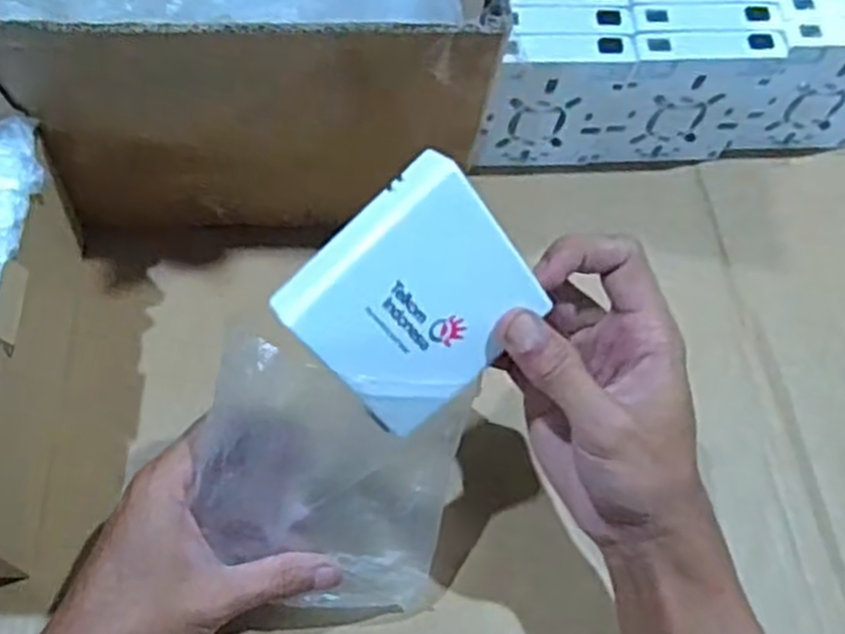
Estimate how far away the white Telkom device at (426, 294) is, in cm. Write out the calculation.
Edges: (325, 367), (491, 211)
True size ≈ 9.2 cm
Size in pixels = √((491 − 325)² + (367 − 211)²) = 228 px
Focal length ≈ 790 px
Depth = focal length × true size / size in pixels = 790 × 9.2 / 228 = 31.9 cm
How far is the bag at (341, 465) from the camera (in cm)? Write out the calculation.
Edges: (194, 428), (452, 501)
True size ≈ 12.2 cm
Size in pixels = √((452 − 194)² + (501 − 428)²) = 268 px
Depth = focal length × true size / size in pixels = 790 × 12.2 / 268 = 36.0 cm
